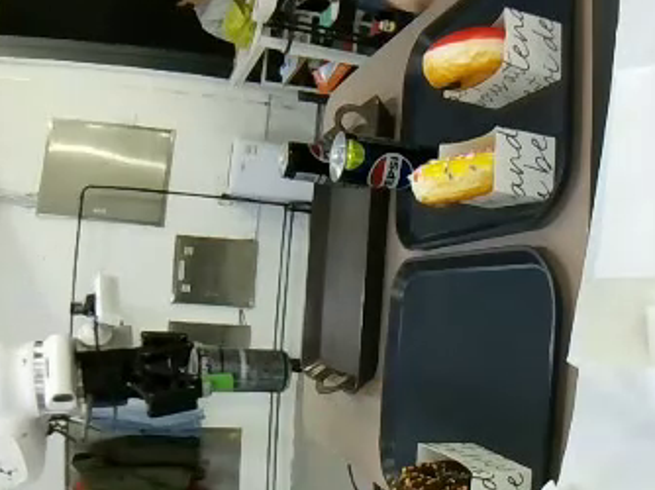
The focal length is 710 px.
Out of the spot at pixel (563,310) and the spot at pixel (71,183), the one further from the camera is the spot at pixel (71,183).
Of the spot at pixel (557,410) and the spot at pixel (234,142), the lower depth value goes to the spot at pixel (557,410).
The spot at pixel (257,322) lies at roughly 398 cm from the camera.
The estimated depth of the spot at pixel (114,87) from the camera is 381 cm.
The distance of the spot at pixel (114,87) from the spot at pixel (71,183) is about 58 cm.
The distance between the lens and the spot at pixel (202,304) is 390 cm.
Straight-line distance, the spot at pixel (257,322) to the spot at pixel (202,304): 33 cm.
